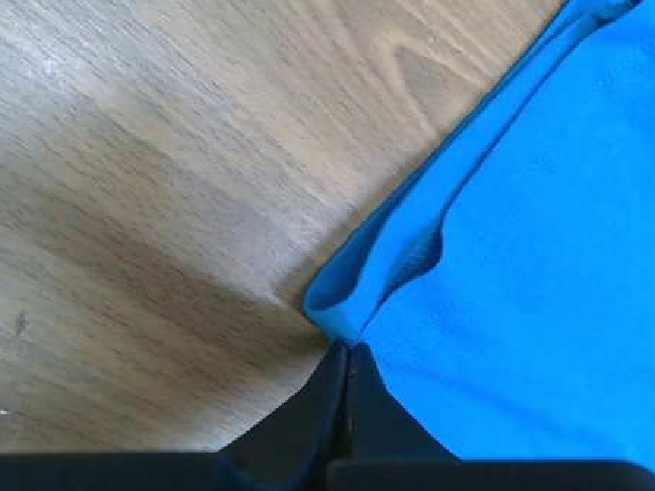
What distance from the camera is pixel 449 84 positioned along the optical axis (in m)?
0.16

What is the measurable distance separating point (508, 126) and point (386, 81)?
4.1 centimetres

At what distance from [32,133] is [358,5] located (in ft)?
0.27

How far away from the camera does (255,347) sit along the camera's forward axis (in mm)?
149

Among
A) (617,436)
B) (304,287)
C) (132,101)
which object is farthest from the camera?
(617,436)

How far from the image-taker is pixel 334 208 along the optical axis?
5.96 inches

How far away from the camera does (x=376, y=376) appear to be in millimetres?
117

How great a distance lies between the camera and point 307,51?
0.14 meters

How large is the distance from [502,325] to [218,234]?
0.09 meters

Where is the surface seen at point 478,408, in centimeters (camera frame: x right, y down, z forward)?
(4.8, 5.1, 17.4)

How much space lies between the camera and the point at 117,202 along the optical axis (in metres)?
0.13

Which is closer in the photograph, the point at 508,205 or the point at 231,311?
the point at 231,311

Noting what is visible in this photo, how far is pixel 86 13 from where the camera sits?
0.13 m

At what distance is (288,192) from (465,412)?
0.288 ft

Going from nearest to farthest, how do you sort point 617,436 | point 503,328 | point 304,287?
point 304,287 → point 503,328 → point 617,436

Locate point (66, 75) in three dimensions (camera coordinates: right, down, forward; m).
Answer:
(-0.054, -0.035, 0.126)

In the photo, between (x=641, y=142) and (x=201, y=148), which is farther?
(x=641, y=142)

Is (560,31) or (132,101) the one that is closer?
(132,101)

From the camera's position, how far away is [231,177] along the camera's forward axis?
141mm

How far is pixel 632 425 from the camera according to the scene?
205mm

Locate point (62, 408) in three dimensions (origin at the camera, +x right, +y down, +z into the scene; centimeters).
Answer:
(-6.1, 3.8, 13.4)

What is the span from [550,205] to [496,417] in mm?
70

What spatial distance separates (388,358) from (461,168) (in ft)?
0.19
